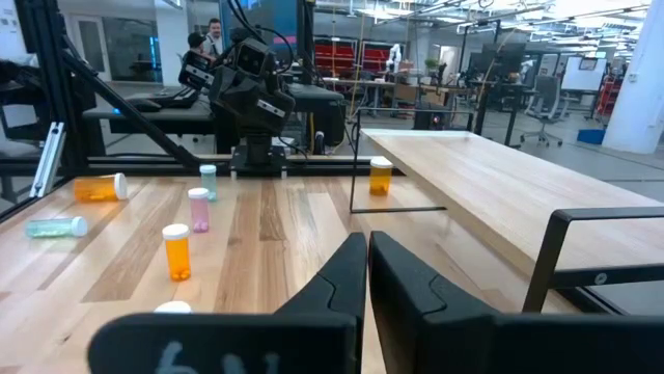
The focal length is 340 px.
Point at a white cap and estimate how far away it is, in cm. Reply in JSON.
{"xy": [176, 232], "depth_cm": 36.6}
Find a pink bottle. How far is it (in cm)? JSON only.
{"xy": [199, 193], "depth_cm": 47.1}
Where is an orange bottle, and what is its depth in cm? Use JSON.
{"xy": [95, 188], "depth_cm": 55.6}
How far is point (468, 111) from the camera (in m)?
3.896
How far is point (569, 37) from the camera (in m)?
3.987
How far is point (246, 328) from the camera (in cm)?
3.5
